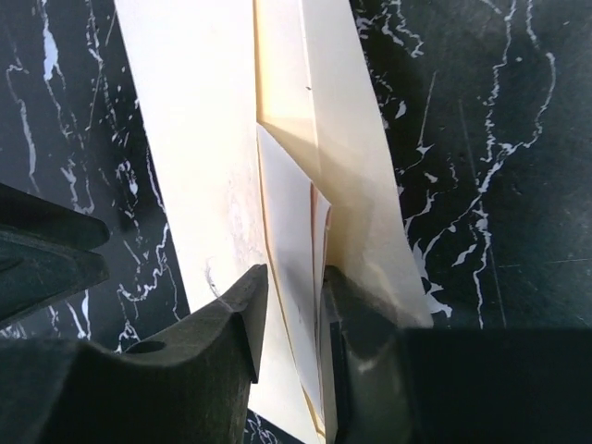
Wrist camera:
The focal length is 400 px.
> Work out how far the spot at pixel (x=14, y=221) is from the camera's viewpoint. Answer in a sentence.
The camera sees the spot at pixel (x=14, y=221) at a depth of 0.213 meters.
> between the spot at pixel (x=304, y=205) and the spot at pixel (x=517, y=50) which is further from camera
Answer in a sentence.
Between the spot at pixel (x=304, y=205) and the spot at pixel (x=517, y=50), the greater distance from the camera belongs to the spot at pixel (x=304, y=205).
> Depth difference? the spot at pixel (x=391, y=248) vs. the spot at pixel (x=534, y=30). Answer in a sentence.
The distance from the camera to the spot at pixel (x=391, y=248) minus the distance to the spot at pixel (x=534, y=30) comes out to 0.040 meters.
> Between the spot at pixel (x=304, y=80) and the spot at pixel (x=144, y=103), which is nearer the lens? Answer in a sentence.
In this photo, of the spot at pixel (x=144, y=103) and the spot at pixel (x=304, y=80), the one closer to the camera is the spot at pixel (x=304, y=80).
